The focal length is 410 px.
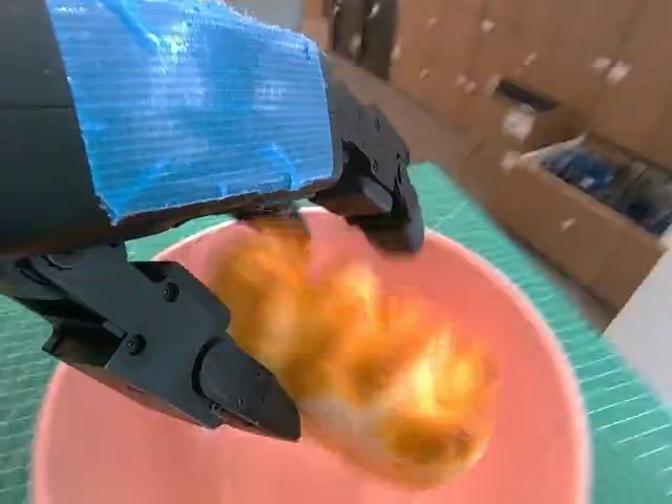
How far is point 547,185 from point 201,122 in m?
1.482

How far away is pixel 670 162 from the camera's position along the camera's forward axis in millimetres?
1291

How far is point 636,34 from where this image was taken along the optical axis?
1.275 metres

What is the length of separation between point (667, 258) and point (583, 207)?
20.62 inches

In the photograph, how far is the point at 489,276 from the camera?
21.9 cm

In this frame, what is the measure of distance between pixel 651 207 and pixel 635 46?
0.521 metres

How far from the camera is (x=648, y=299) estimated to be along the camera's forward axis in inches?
31.99

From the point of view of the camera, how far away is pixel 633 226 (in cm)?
114.8

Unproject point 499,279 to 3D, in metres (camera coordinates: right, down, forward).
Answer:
(0.087, 0.013, 0.217)

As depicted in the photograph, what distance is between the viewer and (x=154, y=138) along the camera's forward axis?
0.060 metres

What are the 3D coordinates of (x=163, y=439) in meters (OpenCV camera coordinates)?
(-0.080, 0.087, 0.191)

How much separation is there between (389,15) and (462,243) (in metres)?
2.320

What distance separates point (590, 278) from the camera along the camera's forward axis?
1290 millimetres

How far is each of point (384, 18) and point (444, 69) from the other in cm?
58.6

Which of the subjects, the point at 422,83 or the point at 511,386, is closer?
the point at 511,386

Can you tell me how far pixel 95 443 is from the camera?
15.4 cm

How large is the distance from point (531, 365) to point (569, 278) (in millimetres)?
1347

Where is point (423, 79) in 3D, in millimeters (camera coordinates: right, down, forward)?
(469, -925, 2164)

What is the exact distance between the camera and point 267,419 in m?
0.102

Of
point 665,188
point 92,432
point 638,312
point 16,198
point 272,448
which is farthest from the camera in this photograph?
point 665,188

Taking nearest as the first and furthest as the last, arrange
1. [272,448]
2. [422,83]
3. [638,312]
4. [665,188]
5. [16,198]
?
[16,198]
[272,448]
[638,312]
[665,188]
[422,83]

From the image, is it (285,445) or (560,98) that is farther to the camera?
(560,98)
